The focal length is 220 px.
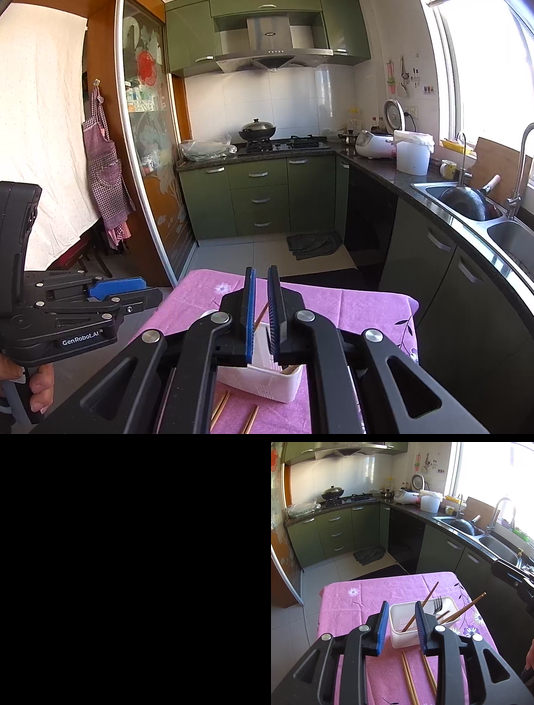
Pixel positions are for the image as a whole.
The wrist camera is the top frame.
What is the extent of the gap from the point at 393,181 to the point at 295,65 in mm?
1587

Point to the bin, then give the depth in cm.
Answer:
(260, 376), 20.6 cm

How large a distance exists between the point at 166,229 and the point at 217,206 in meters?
0.511

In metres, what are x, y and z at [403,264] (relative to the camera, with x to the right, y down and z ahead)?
(0.621, 0.210, 0.845)

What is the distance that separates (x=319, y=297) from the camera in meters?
0.475

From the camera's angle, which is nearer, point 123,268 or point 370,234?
point 370,234

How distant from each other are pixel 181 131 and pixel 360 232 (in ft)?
5.683

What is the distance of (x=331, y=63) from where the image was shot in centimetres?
172.0

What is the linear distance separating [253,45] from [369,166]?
1383mm

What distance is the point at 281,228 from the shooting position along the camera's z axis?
6.425 ft

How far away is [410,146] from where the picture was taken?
0.932 metres

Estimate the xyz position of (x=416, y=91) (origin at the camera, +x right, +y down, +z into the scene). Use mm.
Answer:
(1077, -903, 1111)

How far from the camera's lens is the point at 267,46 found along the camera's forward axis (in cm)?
145.5

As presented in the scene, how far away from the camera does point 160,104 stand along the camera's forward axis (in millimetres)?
1403

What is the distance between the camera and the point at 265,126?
5.693 ft

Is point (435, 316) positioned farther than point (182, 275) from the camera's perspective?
No

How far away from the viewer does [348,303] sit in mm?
447

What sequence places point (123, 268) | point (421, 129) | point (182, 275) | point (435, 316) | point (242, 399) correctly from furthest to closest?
point (123, 268)
point (182, 275)
point (421, 129)
point (435, 316)
point (242, 399)
